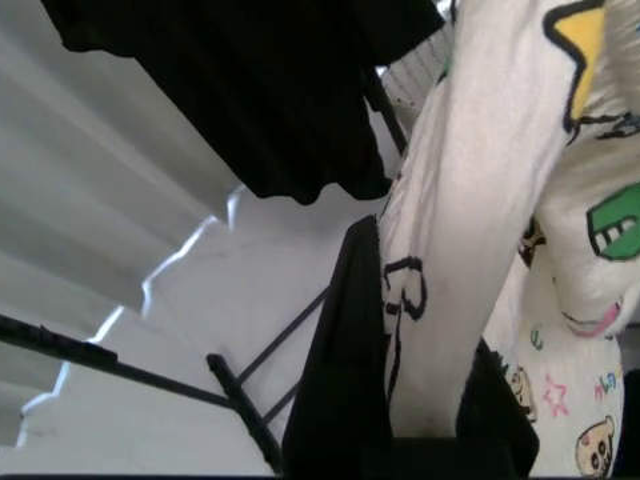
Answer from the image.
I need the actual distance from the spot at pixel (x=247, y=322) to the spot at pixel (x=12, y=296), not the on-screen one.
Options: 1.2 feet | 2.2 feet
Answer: 2.2 feet
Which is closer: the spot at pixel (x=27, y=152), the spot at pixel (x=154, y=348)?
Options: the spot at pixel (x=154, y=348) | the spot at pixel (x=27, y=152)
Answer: the spot at pixel (x=27, y=152)
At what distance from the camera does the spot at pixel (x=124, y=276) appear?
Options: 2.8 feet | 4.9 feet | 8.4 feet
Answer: 4.9 feet
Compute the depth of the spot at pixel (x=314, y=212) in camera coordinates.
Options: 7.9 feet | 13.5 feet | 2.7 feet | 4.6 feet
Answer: 4.6 feet
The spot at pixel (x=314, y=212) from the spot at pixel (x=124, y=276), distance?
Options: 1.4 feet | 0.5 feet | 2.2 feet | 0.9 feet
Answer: 2.2 feet
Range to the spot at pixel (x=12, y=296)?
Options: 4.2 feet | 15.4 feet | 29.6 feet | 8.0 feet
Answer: 4.2 feet
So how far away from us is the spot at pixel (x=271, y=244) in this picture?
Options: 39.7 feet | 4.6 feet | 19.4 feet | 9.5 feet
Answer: 4.6 feet
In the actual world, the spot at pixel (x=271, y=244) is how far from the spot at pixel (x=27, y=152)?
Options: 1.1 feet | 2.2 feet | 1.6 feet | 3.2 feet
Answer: 2.2 feet
